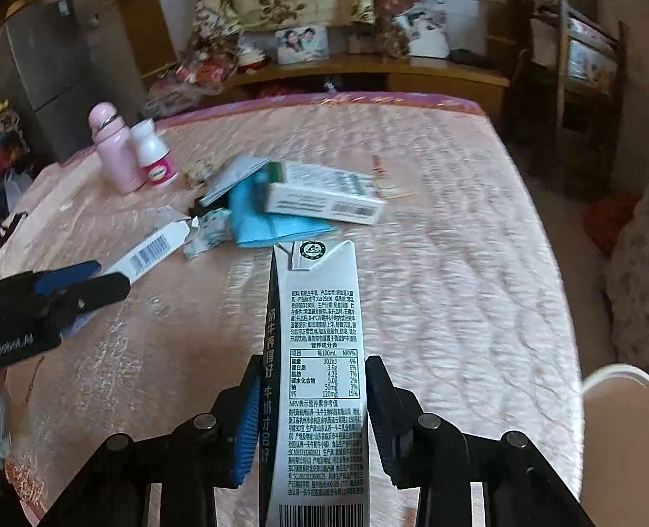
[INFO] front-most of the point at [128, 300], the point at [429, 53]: The point at [128, 300]
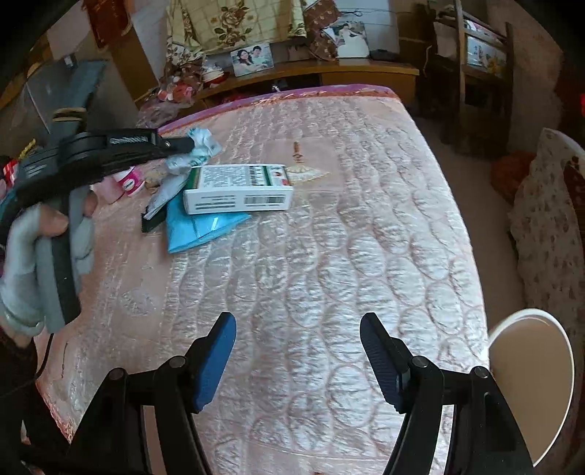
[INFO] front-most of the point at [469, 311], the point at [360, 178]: The point at [469, 311]
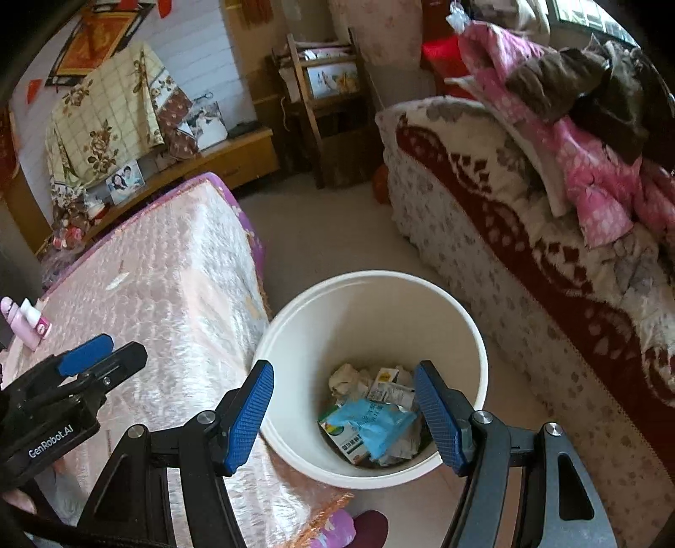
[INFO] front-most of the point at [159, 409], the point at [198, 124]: The point at [159, 409]
